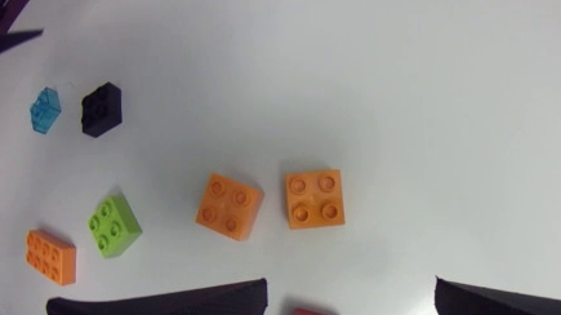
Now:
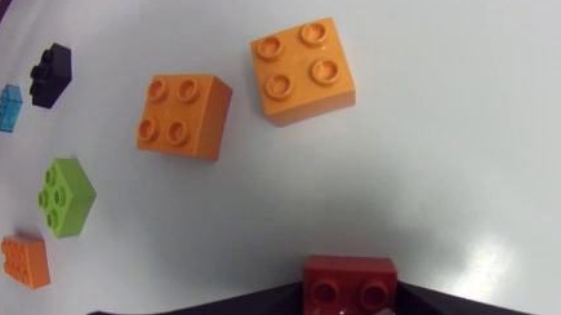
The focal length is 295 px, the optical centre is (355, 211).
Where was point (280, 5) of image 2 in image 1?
[306, 136]
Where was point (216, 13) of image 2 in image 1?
[258, 124]
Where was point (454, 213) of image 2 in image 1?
[390, 298]
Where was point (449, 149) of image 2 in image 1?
[395, 260]
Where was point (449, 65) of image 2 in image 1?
[408, 205]
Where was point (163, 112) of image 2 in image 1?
[219, 205]
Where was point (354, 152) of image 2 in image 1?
[336, 254]
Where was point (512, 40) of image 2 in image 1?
[458, 187]
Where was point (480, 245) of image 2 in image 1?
out of view
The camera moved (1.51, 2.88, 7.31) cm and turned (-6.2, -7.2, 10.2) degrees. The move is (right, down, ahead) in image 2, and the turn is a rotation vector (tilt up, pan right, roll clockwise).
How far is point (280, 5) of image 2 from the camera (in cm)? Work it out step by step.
Same point in image 1: (306, 136)
Lens distortion: too large to triangulate
Depth: about 10.5 cm
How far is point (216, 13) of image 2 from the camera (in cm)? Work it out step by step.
Same point in image 1: (258, 124)
Lens distortion: too large to triangulate
Depth: about 10.5 cm
